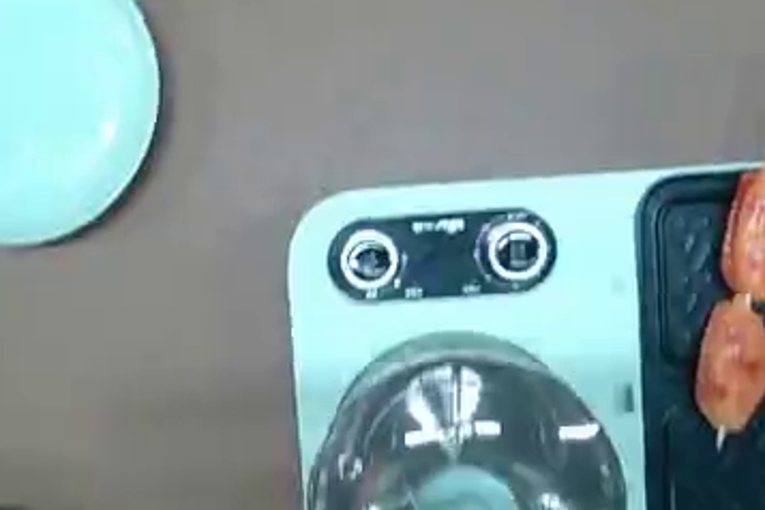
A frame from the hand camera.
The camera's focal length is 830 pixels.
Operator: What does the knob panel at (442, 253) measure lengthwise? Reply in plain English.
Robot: About 13.4 cm, I think.
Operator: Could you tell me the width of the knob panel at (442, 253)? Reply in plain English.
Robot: About 4.9 cm, judging by the image.
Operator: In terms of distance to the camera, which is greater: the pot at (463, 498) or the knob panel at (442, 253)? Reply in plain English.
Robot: The farther one is the knob panel.
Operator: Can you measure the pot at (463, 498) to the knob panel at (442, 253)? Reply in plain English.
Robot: It's about 15.9 cm.
